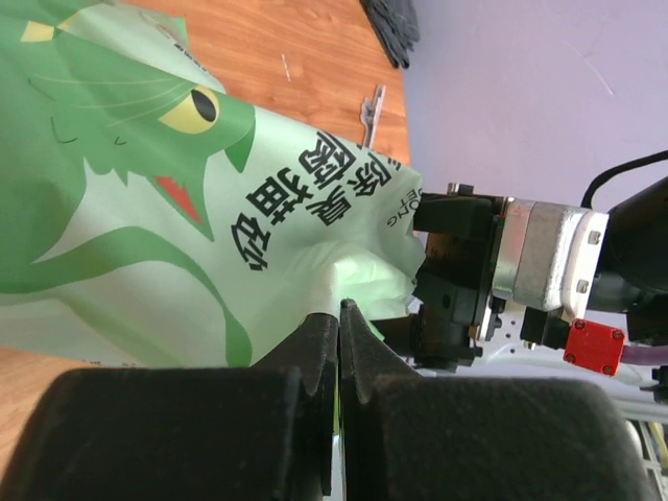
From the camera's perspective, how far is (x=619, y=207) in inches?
8.74

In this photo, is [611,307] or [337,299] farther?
[611,307]

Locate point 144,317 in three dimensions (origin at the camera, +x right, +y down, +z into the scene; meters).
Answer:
(-0.081, 0.026, 0.167)

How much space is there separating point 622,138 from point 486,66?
25.2 centimetres

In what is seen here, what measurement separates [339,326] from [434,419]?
0.081 metres

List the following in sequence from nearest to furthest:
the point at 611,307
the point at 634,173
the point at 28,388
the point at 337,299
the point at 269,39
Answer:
the point at 337,299 → the point at 28,388 → the point at 611,307 → the point at 269,39 → the point at 634,173

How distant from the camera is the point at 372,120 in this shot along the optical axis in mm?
586

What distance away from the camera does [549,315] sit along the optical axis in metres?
0.158

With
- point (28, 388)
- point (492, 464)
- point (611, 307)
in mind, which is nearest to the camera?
point (492, 464)

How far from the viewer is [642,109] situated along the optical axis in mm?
632

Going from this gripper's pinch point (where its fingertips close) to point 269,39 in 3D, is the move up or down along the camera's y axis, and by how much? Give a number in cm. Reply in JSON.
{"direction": "up", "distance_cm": 22.7}

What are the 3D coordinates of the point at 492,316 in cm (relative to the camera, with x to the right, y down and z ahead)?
(8.2, 3.4, 22.0)

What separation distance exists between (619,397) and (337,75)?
2.290ft

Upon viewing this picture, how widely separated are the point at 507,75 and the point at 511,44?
0.163ft

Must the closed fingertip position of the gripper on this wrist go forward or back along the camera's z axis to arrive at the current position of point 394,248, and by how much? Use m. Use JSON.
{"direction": "forward", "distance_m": 0.082}

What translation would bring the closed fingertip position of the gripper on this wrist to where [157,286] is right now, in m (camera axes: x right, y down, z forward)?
(-0.074, -0.005, 0.016)

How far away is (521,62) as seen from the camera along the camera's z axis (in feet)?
2.253

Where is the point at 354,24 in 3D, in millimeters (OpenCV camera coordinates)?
(19, -318, 559)

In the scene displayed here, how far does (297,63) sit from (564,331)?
38.7 cm

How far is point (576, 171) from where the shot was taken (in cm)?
69.1

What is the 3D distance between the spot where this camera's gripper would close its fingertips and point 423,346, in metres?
0.399

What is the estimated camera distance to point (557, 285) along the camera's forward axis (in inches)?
5.99

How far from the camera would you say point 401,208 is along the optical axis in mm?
231

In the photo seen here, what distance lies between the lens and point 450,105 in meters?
0.749

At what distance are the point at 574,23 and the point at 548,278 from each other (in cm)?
68.8

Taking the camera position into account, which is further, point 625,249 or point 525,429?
point 625,249

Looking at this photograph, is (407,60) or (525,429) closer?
(525,429)
